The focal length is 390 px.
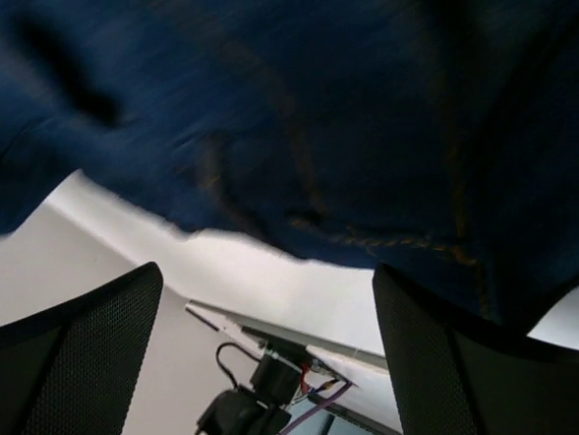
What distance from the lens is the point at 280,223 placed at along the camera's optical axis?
0.14m

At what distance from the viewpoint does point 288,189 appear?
4.84 inches

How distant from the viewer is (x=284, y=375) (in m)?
0.50

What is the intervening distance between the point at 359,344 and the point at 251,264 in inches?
4.78

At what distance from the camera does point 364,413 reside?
2.282 ft

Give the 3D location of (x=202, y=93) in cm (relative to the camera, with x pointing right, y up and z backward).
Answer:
(-2.6, 3.7, -11.6)

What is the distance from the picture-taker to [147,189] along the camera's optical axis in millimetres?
185

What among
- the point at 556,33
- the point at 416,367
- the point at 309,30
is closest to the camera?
the point at 556,33

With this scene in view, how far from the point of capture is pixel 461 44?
0.07 metres

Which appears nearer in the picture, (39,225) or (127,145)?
(127,145)

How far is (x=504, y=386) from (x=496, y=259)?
0.05 meters

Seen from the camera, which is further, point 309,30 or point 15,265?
point 15,265

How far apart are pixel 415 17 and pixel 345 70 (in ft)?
0.07

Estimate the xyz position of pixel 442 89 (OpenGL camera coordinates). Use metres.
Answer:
(0.030, 0.025, -0.075)

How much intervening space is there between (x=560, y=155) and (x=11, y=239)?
75.3cm

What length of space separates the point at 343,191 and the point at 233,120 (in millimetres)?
40

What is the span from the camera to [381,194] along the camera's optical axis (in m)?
0.10

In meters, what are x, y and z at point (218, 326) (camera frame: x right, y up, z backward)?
(-0.134, -0.205, -0.721)

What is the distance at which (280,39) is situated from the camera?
3.42 inches

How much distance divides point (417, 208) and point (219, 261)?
9.29 inches

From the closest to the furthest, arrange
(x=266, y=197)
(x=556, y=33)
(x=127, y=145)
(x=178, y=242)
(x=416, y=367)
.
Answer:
(x=556, y=33) → (x=416, y=367) → (x=266, y=197) → (x=127, y=145) → (x=178, y=242)

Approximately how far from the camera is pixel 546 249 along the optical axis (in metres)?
0.10

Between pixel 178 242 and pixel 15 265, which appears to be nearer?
pixel 178 242
